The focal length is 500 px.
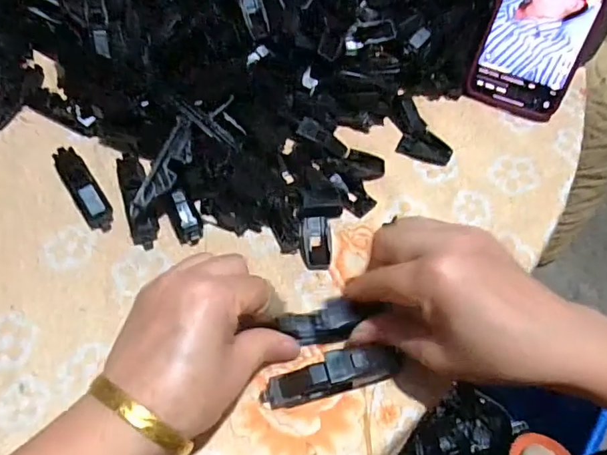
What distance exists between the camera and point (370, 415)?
28.0 cm

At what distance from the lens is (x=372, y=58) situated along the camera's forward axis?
16.02 inches

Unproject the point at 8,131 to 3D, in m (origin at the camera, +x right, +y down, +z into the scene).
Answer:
(-0.234, -0.077, 0.403)

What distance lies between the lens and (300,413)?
0.282 metres

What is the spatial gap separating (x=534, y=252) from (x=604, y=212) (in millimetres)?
964

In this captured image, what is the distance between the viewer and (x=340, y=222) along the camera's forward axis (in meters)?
0.352

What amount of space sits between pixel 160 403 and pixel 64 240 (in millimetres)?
179

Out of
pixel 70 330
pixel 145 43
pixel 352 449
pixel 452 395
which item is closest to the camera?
pixel 352 449

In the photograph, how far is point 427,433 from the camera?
901 mm

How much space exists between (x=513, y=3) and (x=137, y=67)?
29.8cm

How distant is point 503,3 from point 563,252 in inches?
35.99

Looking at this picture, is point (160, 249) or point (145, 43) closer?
point (160, 249)

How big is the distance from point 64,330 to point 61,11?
0.948ft

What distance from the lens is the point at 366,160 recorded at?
0.378m

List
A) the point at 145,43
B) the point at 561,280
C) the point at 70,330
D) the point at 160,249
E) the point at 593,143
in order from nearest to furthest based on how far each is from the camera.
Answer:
the point at 70,330
the point at 160,249
the point at 145,43
the point at 593,143
the point at 561,280

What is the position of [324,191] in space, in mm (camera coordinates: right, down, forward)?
(15, -26, 363)

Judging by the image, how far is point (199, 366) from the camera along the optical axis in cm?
22.9

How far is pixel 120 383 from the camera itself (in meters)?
0.222

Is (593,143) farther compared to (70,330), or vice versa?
(593,143)

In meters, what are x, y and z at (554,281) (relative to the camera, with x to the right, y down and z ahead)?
(0.586, 0.127, 1.154)

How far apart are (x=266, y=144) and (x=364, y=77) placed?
3.95 inches

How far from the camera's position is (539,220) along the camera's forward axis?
1.158 ft

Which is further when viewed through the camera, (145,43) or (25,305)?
(145,43)
